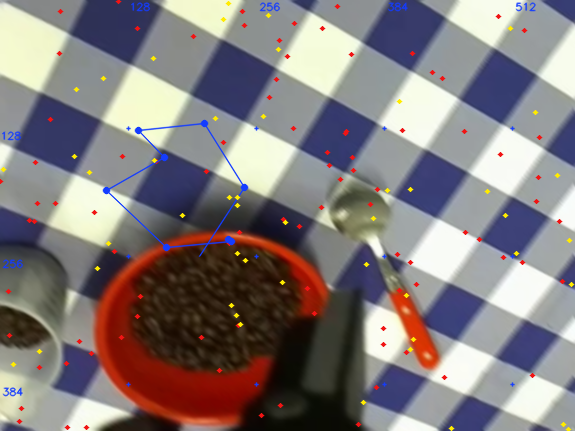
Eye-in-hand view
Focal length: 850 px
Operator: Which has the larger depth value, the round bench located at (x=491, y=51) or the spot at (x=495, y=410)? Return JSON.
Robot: {"estimate": "spot at (x=495, y=410)"}
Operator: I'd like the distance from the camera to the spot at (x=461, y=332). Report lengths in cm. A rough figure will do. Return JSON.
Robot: {"estimate_cm": 68}
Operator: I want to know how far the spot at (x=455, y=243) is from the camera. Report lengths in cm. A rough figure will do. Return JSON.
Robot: {"estimate_cm": 64}
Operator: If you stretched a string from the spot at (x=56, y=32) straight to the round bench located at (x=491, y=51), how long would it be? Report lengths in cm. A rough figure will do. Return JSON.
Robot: {"estimate_cm": 28}
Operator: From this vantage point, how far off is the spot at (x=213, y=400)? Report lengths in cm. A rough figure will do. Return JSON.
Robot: {"estimate_cm": 66}
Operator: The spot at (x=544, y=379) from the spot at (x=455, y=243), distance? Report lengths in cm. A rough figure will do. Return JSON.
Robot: {"estimate_cm": 17}
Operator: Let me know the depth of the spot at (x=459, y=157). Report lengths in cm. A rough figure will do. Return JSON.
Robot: {"estimate_cm": 61}
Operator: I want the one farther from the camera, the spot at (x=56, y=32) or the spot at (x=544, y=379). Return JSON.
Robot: {"estimate": "spot at (x=544, y=379)"}
